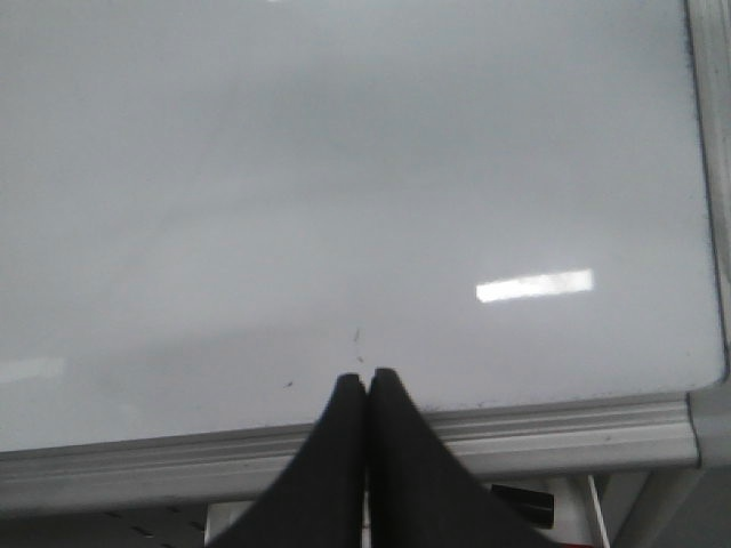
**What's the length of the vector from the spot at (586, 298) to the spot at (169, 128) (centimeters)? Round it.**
Just about 13 centimeters.

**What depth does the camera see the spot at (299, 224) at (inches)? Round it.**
About 7 inches from the camera.

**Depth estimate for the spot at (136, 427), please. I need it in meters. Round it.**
That's 0.17 meters.

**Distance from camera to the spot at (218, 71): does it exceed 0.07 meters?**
yes

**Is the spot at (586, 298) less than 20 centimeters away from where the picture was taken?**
yes

